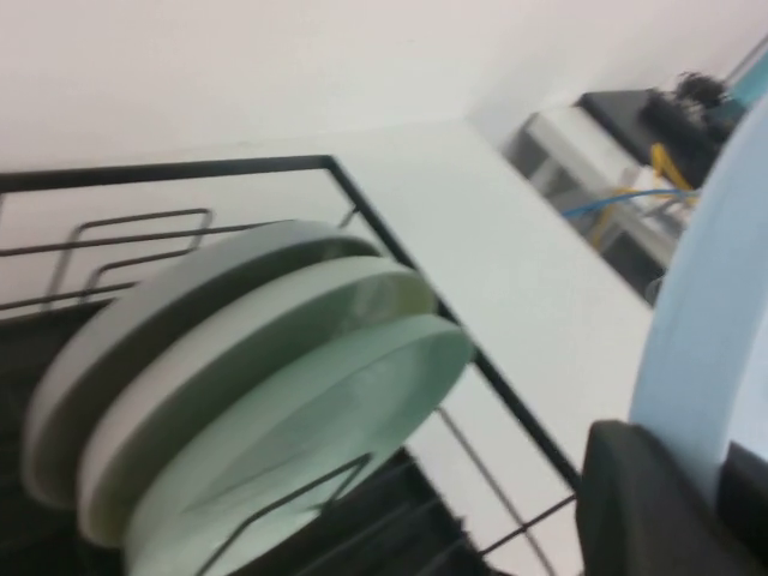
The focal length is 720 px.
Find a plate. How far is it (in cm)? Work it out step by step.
Location: (137, 327)
Edge pixels: (23, 461), (311, 222)
Size in pixels = sqrt((311 - 23)^2 + (461 - 222)^2) = 374 px
Actual size: about 14.7 cm
Depth = focal length * actual size / size in pixels = 720 * 14.7 / 374 = 28.3 cm
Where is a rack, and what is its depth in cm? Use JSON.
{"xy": [427, 509], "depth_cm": 46.8}
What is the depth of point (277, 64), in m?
0.537
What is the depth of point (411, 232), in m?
0.698
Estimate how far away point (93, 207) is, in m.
0.523
